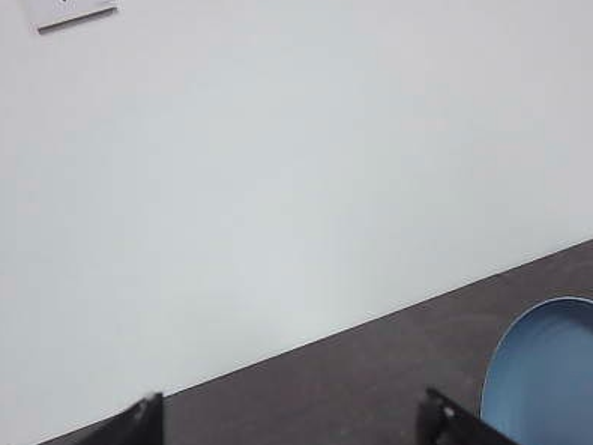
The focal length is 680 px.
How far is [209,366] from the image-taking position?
899 millimetres

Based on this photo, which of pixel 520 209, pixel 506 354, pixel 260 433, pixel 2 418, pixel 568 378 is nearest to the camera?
pixel 568 378

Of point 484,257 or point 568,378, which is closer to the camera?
point 568,378

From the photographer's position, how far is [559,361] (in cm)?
56.2

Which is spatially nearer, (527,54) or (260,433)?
(260,433)

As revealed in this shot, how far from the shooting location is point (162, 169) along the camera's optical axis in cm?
80.4

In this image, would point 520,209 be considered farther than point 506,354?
Yes

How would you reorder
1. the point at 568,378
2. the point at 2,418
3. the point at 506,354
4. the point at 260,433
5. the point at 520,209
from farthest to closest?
the point at 520,209
the point at 2,418
the point at 260,433
the point at 506,354
the point at 568,378

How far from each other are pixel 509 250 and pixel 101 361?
0.577 m

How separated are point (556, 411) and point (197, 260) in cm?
46.0

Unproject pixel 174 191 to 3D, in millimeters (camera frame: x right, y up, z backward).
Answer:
(-145, 36, -816)

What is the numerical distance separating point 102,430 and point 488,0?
2.735ft

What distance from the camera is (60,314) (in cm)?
82.4

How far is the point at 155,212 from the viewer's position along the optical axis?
818mm

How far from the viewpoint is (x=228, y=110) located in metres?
0.804

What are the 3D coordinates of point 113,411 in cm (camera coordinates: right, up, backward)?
(-24.1, -24.8, -87.9)

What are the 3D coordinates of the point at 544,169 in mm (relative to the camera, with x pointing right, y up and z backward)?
(335, 71, -935)

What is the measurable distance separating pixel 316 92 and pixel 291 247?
0.195 m

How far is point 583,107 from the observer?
0.918 m

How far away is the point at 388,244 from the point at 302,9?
316mm

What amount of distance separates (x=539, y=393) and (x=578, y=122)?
47.6cm

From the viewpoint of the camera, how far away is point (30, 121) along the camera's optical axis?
75.3 cm

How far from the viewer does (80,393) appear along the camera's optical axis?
85.9cm
